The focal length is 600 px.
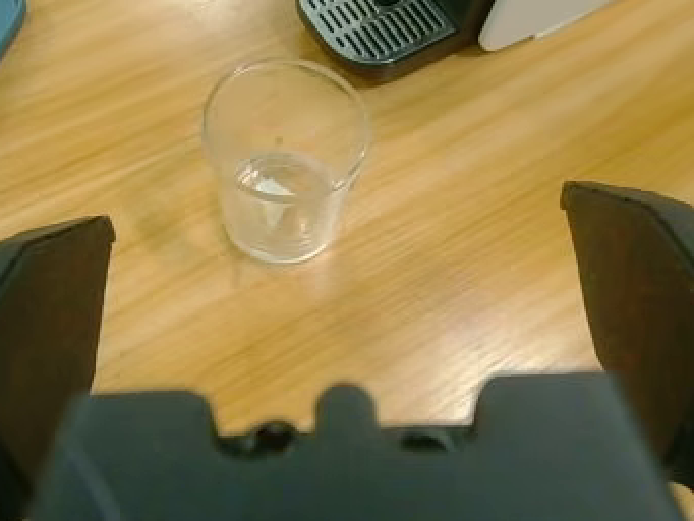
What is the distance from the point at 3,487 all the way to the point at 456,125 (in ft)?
1.079

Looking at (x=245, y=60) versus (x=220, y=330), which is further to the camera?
(x=245, y=60)

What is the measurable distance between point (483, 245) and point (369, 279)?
69 mm

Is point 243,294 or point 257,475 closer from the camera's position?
point 257,475

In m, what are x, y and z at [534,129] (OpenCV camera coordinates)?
(0.115, -0.081, 0.375)

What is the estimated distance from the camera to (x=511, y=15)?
0.357 m

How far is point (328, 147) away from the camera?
0.324m

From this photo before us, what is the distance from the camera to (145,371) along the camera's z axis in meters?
0.290

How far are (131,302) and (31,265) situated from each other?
22.1cm

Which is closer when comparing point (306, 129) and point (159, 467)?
point (159, 467)

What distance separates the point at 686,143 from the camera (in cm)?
38.7

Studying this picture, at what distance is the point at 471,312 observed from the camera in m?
0.325

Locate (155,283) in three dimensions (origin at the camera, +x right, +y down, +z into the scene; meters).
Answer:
(-0.098, 0.012, 0.307)

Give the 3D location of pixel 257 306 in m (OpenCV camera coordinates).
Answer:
(-0.046, 0.024, 0.310)

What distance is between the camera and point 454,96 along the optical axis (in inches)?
14.79

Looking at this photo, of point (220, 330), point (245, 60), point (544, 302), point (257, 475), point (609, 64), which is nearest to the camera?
point (257, 475)

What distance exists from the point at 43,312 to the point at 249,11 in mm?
329

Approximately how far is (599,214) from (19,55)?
1.146 ft

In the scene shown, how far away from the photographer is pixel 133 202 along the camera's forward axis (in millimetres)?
321

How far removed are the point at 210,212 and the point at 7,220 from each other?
104mm

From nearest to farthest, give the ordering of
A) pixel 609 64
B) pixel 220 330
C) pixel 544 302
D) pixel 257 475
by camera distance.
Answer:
pixel 257 475 → pixel 220 330 → pixel 544 302 → pixel 609 64

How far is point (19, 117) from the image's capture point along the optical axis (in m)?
0.330

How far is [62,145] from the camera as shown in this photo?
327 mm
